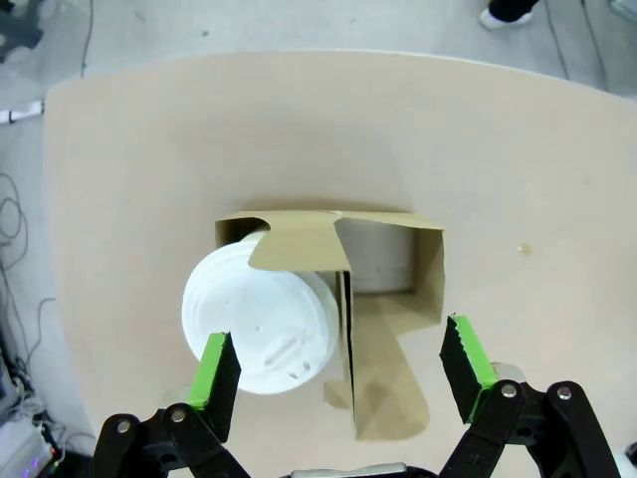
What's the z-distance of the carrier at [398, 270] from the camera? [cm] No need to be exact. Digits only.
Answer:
37
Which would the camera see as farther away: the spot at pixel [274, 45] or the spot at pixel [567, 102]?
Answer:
spot at pixel [274, 45]
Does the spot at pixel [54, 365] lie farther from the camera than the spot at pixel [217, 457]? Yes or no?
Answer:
yes
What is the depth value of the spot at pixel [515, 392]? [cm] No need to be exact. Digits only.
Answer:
8
